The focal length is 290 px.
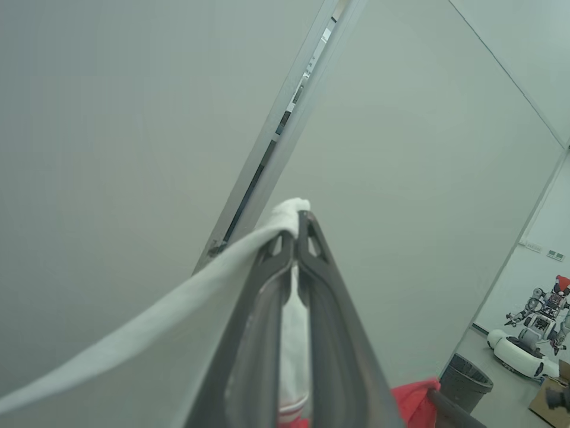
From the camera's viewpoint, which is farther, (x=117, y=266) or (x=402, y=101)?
(x=402, y=101)

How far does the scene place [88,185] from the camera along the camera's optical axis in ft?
1.578

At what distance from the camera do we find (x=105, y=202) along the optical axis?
0.503m

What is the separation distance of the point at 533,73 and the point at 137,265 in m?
1.205

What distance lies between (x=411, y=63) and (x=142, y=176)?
2.129 feet

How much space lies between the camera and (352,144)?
682 millimetres

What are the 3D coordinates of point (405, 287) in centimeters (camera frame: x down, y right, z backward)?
(23.1, 38.1, -91.6)

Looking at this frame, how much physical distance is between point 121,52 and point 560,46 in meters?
1.228

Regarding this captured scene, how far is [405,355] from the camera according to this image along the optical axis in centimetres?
102.7

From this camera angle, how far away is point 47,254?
0.486 meters

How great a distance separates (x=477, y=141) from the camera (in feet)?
2.751

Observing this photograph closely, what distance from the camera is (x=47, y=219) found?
46.8cm

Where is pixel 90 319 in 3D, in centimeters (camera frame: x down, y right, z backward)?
(20.5, -37.7, -55.6)

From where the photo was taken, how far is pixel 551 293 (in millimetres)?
3189

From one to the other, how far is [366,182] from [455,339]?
0.809 metres

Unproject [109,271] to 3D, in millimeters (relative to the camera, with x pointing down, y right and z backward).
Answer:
(110, -332, -545)

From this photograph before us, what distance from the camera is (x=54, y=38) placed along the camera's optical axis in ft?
1.304

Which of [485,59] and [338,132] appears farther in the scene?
[485,59]

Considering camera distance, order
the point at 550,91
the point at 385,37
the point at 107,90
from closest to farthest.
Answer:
the point at 107,90
the point at 385,37
the point at 550,91

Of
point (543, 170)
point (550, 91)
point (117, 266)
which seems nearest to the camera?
point (117, 266)

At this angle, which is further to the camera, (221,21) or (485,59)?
(485,59)

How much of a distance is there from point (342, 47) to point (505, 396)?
9.500 feet

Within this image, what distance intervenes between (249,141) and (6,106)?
38.6 cm
